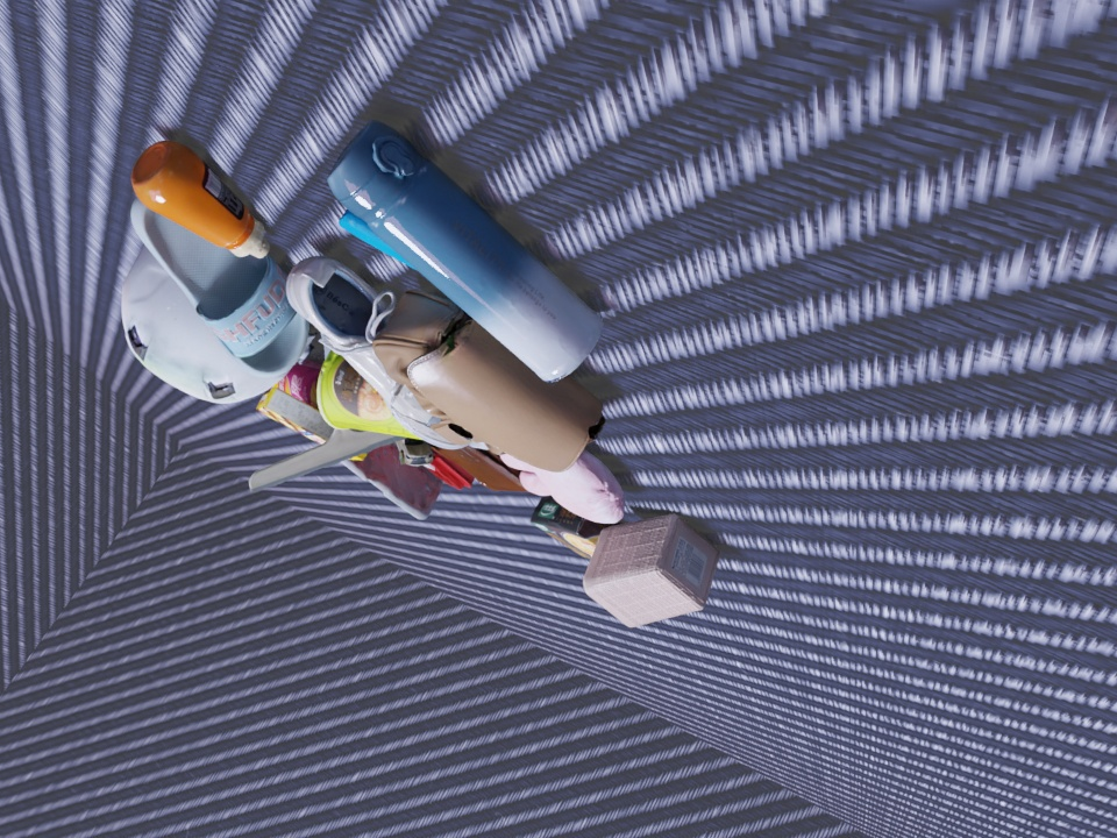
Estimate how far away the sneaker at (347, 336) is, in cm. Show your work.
Edge pixels: (298, 263), (469, 444)
True size parallel to the image plane ≈ 23.6 cm
Size in pixels = √((469 - 298)² + (444 - 263)²) = 249 px
Focal length ≈ 1070 px
Distance from the camera = focal length · true size / size in pixels = 1070 · 23.6 / 249 = 101.4 cm
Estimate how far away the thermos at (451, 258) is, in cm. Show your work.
Edge pixels: (342, 158), (593, 350)
True size parallel to the image plane ≈ 21.9 cm
Size in pixels = √((593 - 342)² + (350 - 158)²) = 316 px
Distance from the camera = focal length · true size / size in pixels = 1070 · 21.9 / 316 = 74.2 cm
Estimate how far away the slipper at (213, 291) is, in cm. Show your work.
Edge pixels: (136, 203), (258, 356)
True size parallel to the image plane ≈ 20.0 cm
Size in pixels = √((258 - 136)² + (356 - 203)²) = 196 px
Distance from the camera = focal length · true size / size in pixels = 1070 · 20.0 / 196 = 109.2 cm
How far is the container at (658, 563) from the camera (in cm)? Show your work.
Edge pixels: (586, 570), (715, 570)
True size parallel to the image plane ≈ 13.9 cm
Size in pixels = 715 - 586 = 129 px
Distance from the camera = focal length · true size / size in pixels = 1070 · 13.9 / 129 = 115.3 cm
